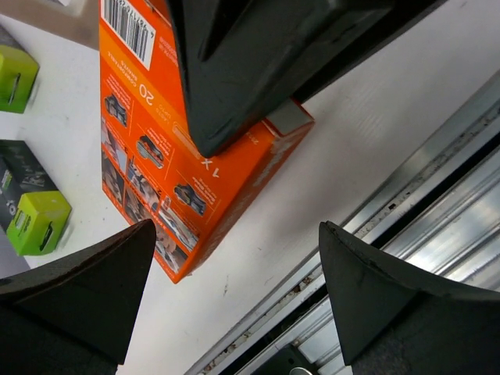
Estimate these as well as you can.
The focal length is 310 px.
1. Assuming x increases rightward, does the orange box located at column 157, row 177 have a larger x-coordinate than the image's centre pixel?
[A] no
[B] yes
A
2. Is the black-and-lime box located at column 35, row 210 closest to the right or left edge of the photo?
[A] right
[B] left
B
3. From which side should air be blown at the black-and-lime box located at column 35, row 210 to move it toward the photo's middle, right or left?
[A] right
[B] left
B
